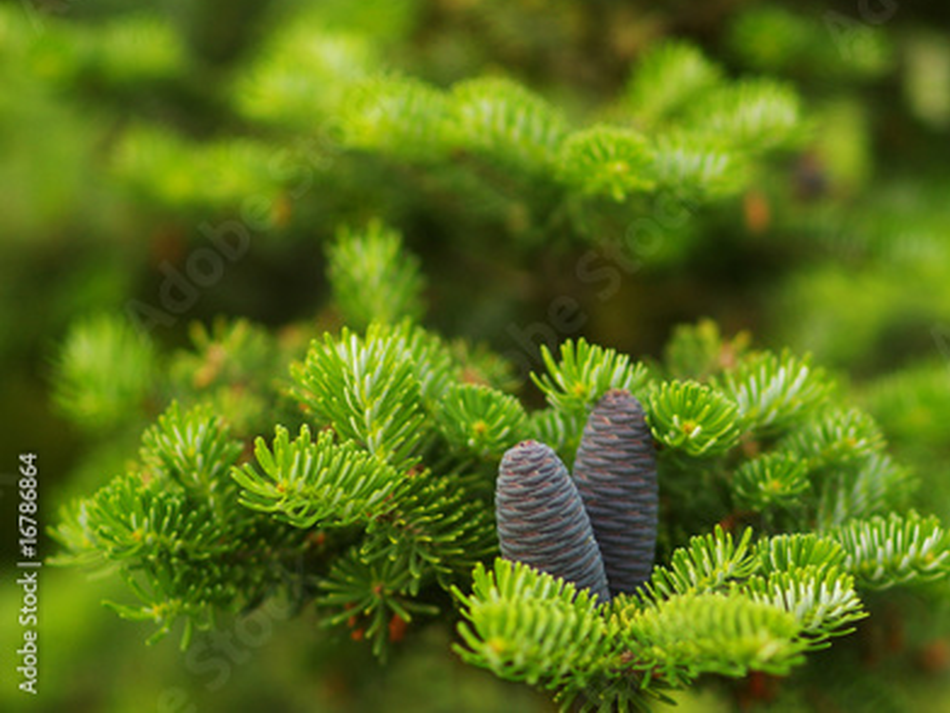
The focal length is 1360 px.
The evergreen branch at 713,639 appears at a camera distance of 0.351 m.
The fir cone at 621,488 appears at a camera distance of 0.406 m.
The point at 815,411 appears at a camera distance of 0.454 m.
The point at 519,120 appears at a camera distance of 0.506 m.
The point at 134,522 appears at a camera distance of 0.399 m.
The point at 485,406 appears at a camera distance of 0.411 m.
